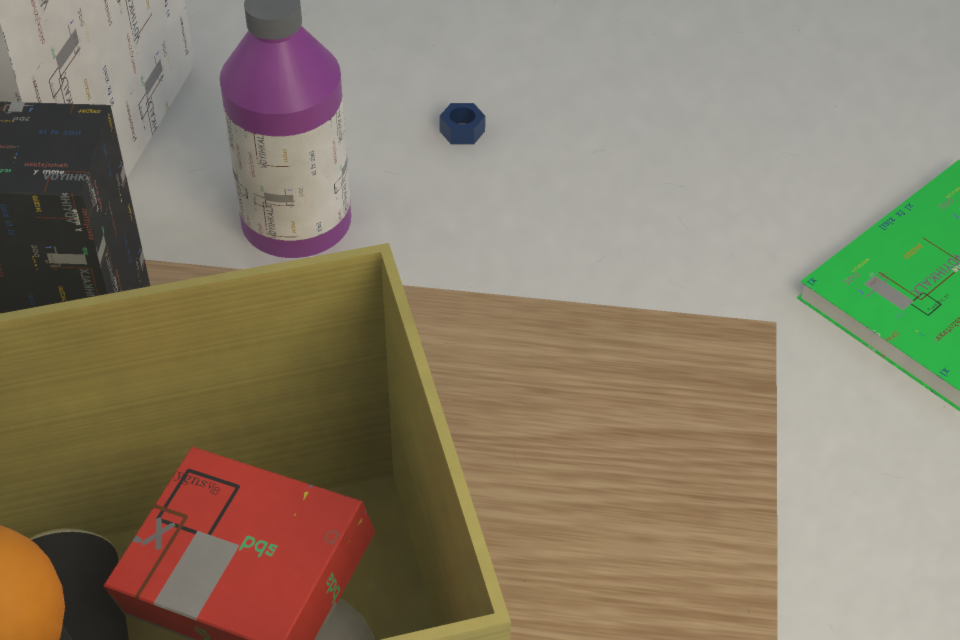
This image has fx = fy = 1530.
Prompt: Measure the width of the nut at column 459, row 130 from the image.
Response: About 2.9 centimeters across.

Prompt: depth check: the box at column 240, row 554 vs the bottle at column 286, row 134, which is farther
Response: The more distant is the bottle.

